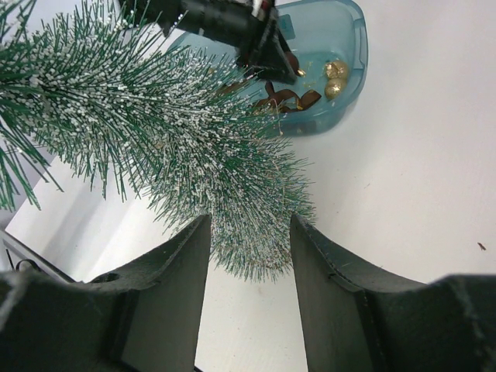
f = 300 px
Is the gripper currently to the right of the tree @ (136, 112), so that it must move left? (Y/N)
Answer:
Y
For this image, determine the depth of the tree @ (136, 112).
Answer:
4.9 in
